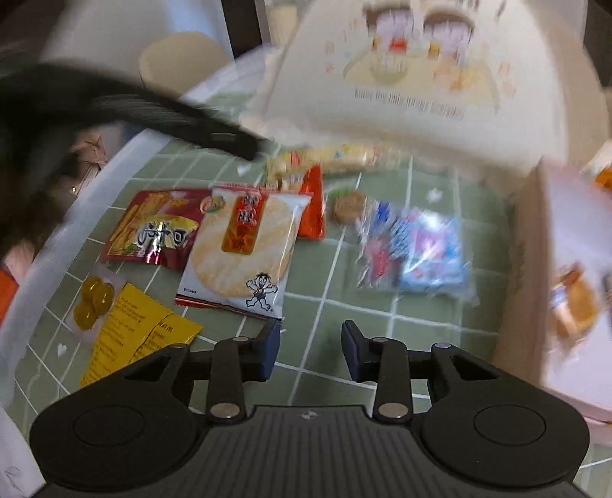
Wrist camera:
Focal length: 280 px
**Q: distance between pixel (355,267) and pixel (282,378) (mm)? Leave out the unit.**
91

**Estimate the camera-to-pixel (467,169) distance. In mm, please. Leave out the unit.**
245

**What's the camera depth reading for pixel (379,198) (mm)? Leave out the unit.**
239

